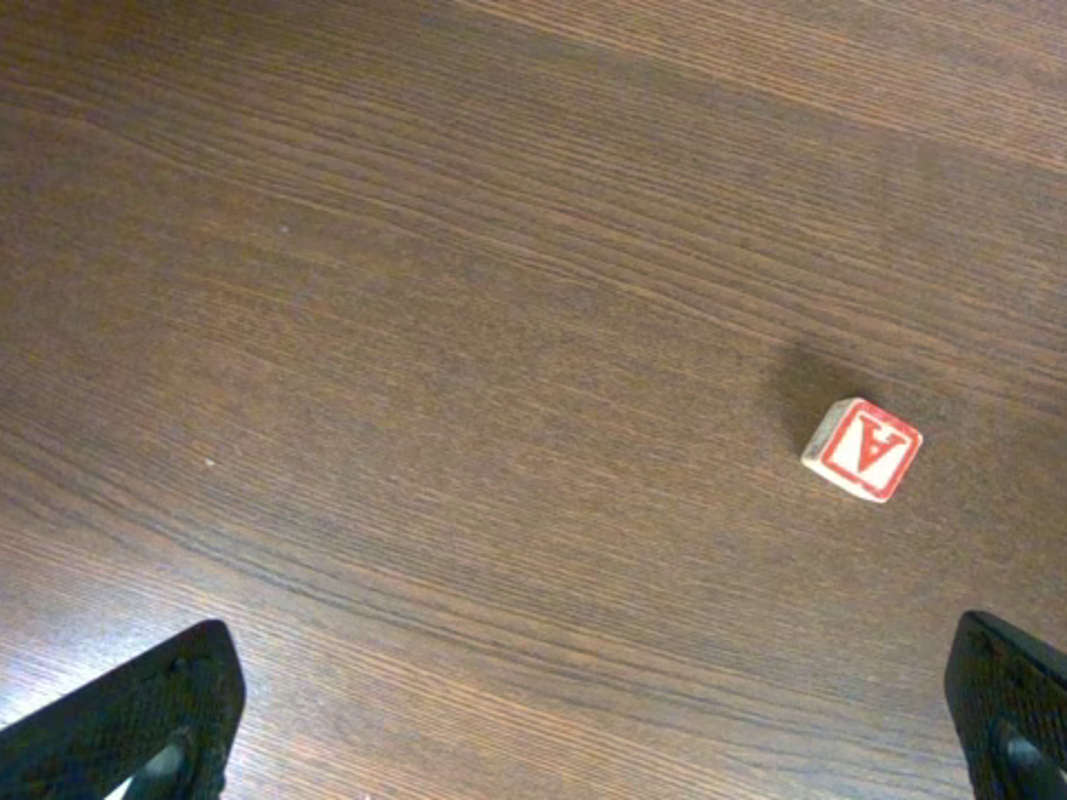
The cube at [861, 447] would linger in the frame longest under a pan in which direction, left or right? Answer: Right
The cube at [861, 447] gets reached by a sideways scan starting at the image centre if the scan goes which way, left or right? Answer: Right
